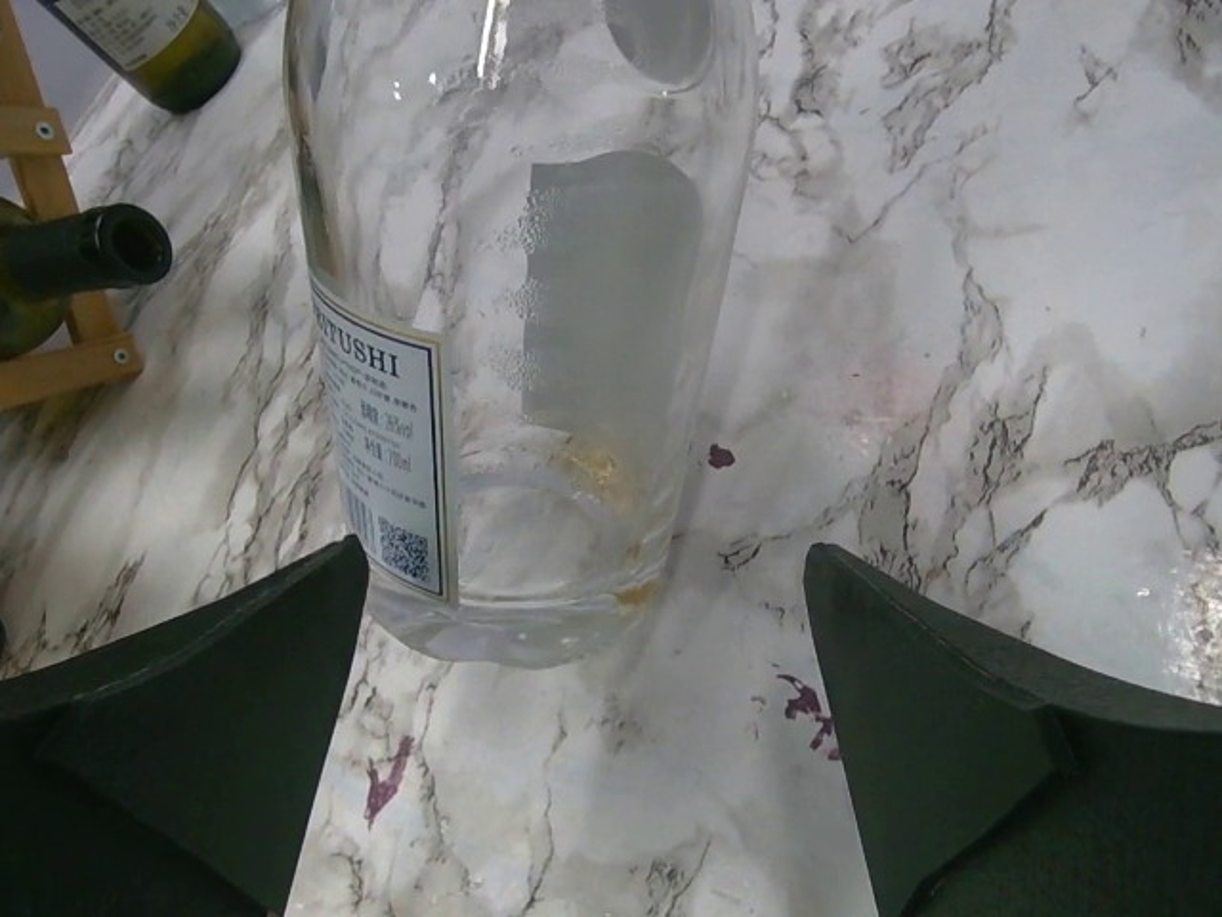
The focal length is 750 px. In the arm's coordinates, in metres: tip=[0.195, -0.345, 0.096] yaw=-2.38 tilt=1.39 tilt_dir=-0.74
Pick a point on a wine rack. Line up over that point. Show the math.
Wine rack: pixel (104, 354)
Spot straight below the gripper: (698, 660)
Offset right in the image ≈ -0.288 m
Offset up in the image ≈ 0.173 m
Image right, in the arm's axes = (cos(yaw), sin(yaw)) = (cos(-2.38), sin(-2.38)) = (-0.724, -0.690)
Image up, in the arm's axes = (-sin(yaw), cos(yaw)) = (0.690, -0.724)
Move = offset right × image right + offset up × image up = -0.288 × (-0.724, -0.690) + 0.173 × (0.690, -0.724) = (0.328, 0.073) m
Goal = tip + move = (0.195, -0.345) + (0.328, 0.073) = (0.523, -0.272) m
Length of the move = √(0.328² + 0.073²) = 0.336 m
Lined up before the move (within 0.02 m)? 0.336 ≥ 0.02, so no
